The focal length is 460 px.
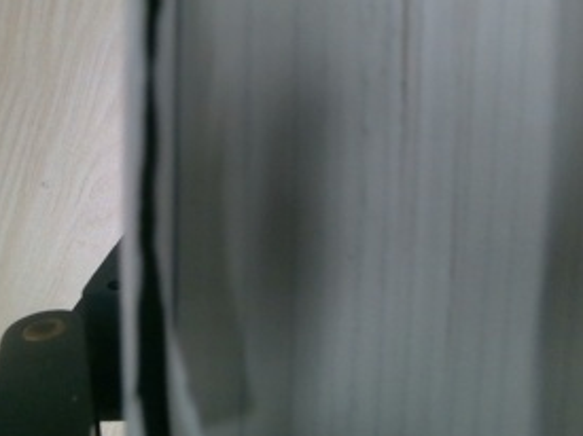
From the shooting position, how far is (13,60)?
8.65 inches

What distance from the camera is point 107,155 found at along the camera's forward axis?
22.9 cm

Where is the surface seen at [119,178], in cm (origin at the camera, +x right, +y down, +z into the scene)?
(-8.9, -2.0, 23.0)

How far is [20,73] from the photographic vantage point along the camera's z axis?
0.724 ft

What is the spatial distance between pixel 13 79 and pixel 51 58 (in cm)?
2.2

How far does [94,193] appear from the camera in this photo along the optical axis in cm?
22.9

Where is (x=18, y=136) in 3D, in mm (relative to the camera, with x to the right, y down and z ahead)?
(-139, -41, 222)

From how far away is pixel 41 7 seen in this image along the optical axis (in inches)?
8.68

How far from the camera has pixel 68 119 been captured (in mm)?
225

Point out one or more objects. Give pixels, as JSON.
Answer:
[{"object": "page block", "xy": [442, 214]}]

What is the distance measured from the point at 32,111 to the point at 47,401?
0.688ft

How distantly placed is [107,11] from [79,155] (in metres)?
0.07

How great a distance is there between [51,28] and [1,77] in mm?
36

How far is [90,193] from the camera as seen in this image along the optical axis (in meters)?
0.23

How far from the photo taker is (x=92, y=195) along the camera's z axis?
22.9 centimetres
